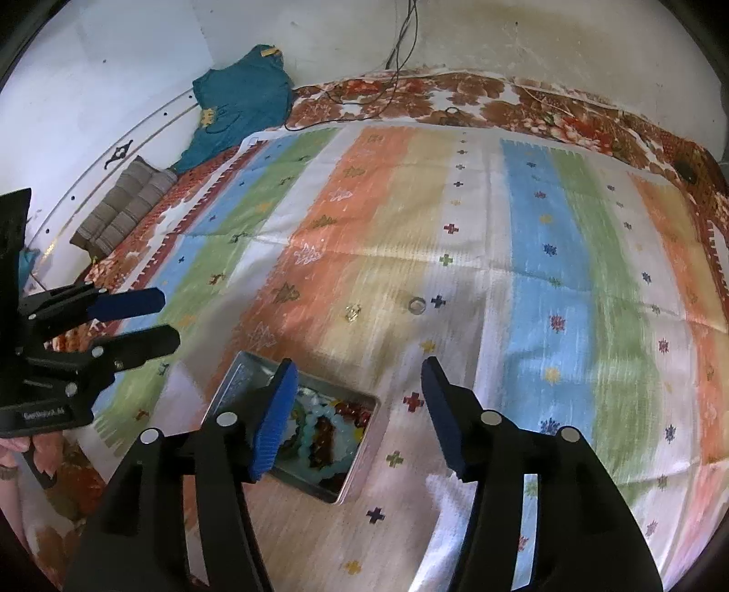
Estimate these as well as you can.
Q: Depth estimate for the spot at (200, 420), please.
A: 26.4 centimetres.
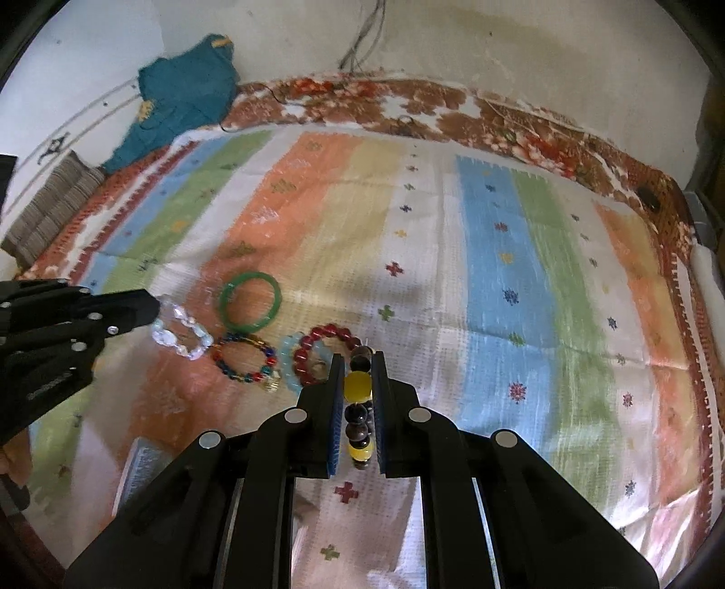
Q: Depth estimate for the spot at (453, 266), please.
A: 31.4 centimetres.
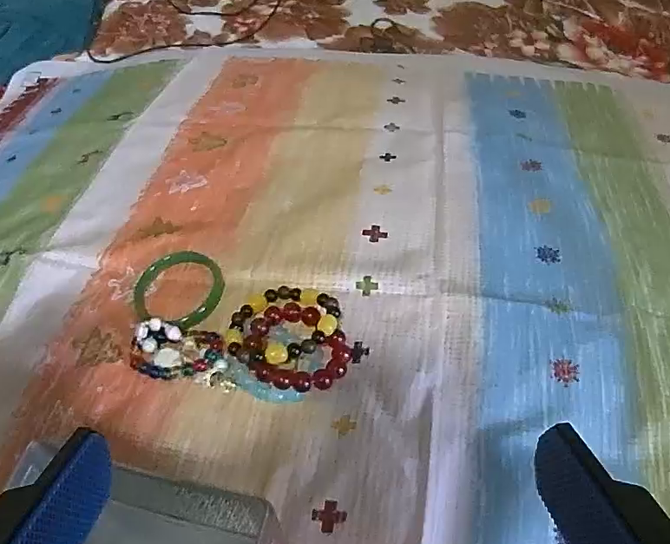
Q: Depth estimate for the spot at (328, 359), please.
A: 35.2 centimetres.
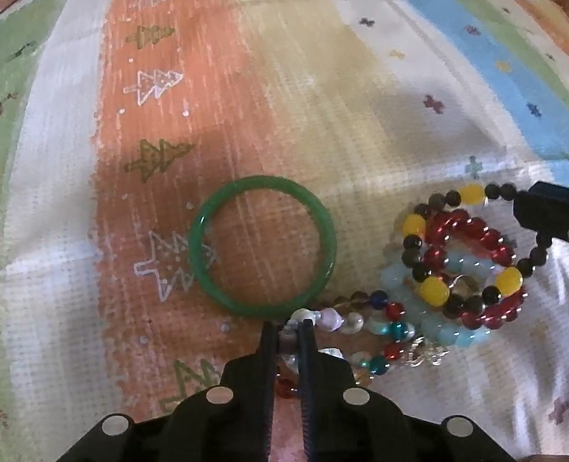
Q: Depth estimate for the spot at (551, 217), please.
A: 11.4 centimetres.
